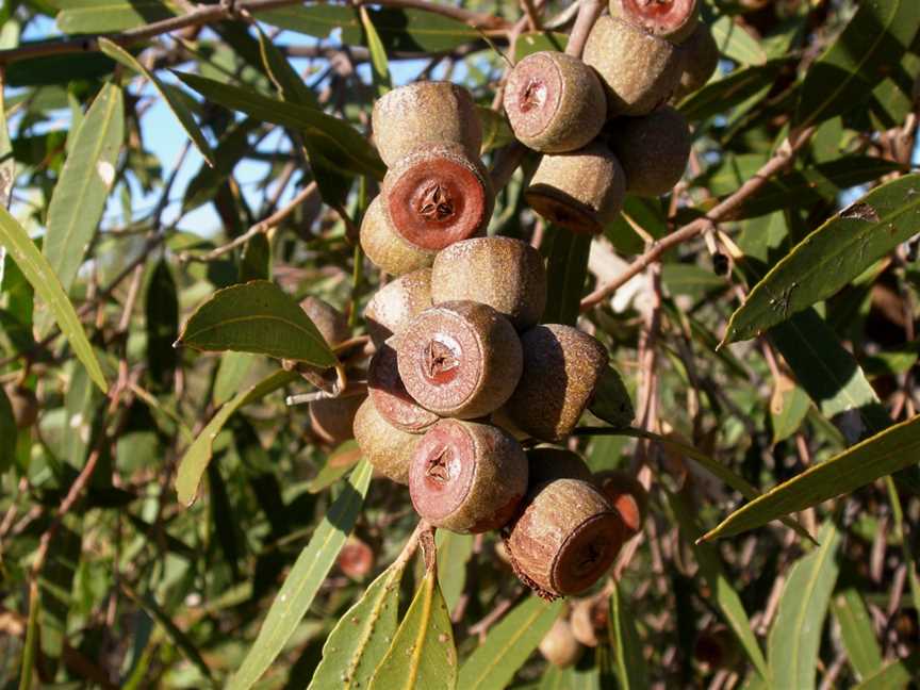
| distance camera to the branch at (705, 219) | 21.4 cm |
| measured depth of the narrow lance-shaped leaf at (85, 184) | 22.9 cm |
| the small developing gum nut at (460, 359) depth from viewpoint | 16.0 cm |
